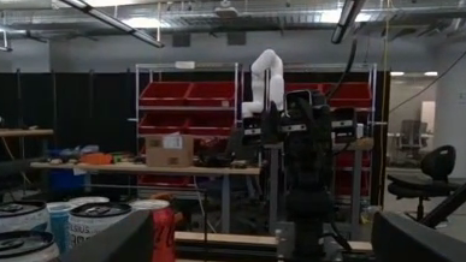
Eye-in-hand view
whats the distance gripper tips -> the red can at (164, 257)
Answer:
42.7 centimetres.
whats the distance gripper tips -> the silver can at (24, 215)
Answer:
30.2 centimetres.
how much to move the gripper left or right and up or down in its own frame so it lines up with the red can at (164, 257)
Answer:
Left: 10.7 centimetres; down: 23.3 centimetres.
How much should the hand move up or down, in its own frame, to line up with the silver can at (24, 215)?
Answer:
Down: 10.2 centimetres.
